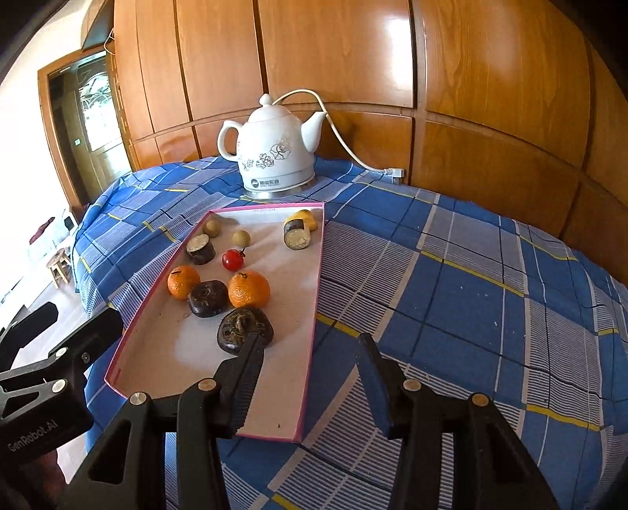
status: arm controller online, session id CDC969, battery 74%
Question: Hey, which is nearer the camera, the red cherry tomato at 232,259 or the white ceramic kettle at 275,157?
Answer: The red cherry tomato is nearer the lens.

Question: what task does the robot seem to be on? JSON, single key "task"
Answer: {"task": "picking or sorting fruit and vegetables with the grippers"}

Question: Find the depth of the cloth-covered table at 451,298.
Answer: 24.0 cm.

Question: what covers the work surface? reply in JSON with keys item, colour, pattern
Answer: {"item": "cloth", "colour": "blue", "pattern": "plaid"}

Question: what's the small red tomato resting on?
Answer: The tomato is on the white tray with the pink rim.

Question: What distance separates point 352,342 from the camera?
Answer: Its depth is about 21.1 cm.

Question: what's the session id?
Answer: CDC969

Question: Estimate the distance that separates point 275,467 and the pink-rimmed white tray at 188,365.
Answer: They're about 12.3 cm apart.

